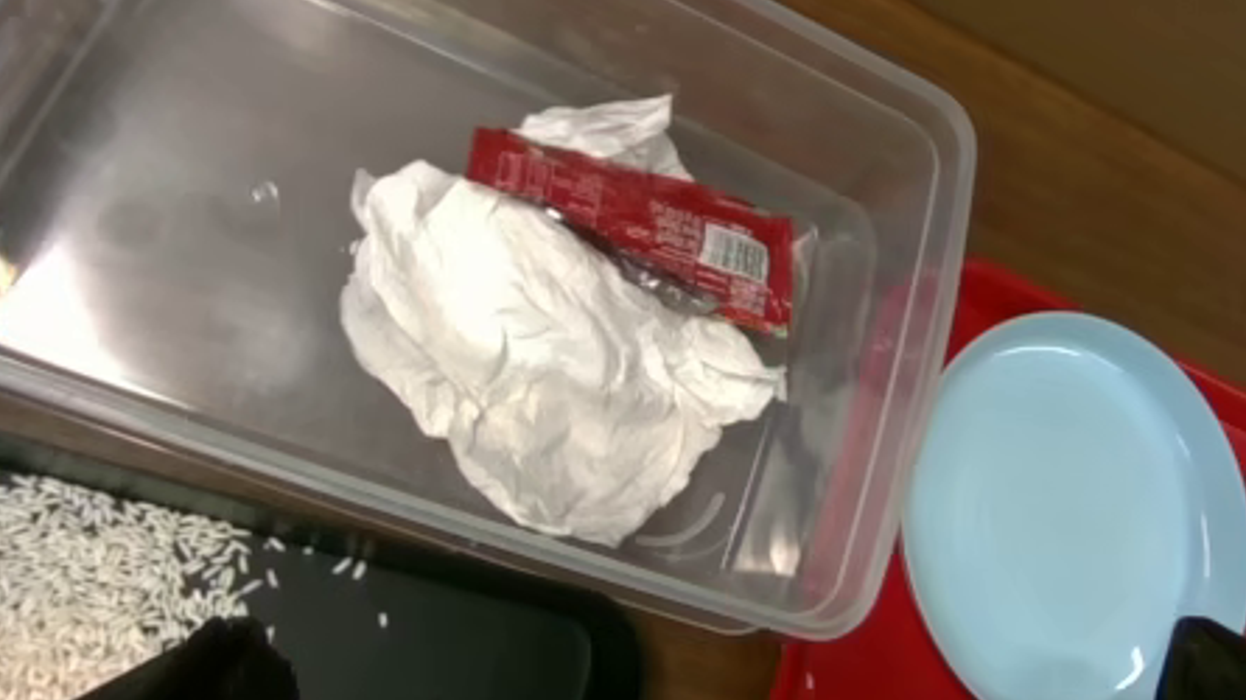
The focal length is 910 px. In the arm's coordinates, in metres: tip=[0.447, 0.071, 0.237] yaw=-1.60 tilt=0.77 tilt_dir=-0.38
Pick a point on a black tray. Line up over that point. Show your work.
Black tray: pixel (505, 648)
Where the gripper would land: (498, 606)
Error right in the picture ≈ 0.003 m
Error up in the picture ≈ -0.014 m
Picture right, in the arm's axes = (cos(yaw), sin(yaw)) = (cos(-1.60), sin(-1.60)) = (-0.029, -1.000)
Picture up, in the arm's axes = (-sin(yaw), cos(yaw)) = (1.000, -0.029)
Move = error right × picture right + error up × picture up = 0.003 × (-0.029, -1.000) + (-0.014) × (1.000, -0.029) = (-0.014, -0.003) m
New position = tip + move = (0.447, 0.071) + (-0.014, -0.003) = (0.433, 0.068) m
Distance to move = √((-0.014)² + (-0.003)²) = 0.014 m
Lined up already (within 0.02 m)? 0.014 < 0.02, so yes
